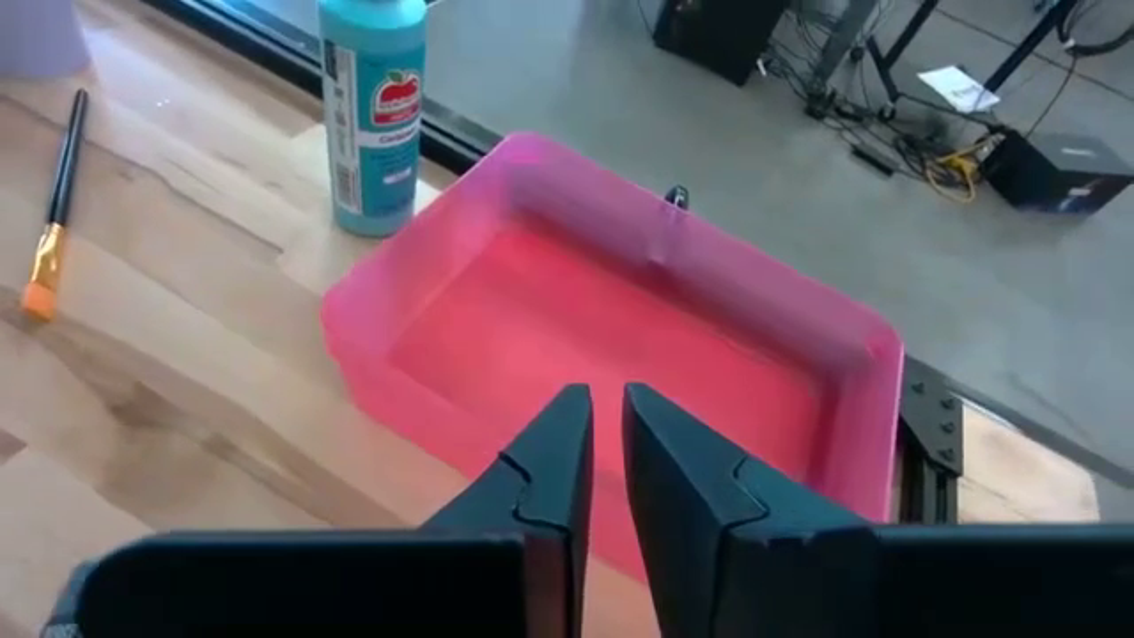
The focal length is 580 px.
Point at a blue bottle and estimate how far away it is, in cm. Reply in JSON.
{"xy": [372, 29], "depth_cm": 25.6}
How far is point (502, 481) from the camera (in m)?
0.068
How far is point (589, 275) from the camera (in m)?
0.378
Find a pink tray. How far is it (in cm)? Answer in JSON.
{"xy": [553, 282], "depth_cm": 36.7}
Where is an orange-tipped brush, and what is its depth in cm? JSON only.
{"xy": [38, 302], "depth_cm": 27.2}
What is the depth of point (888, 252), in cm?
198.7
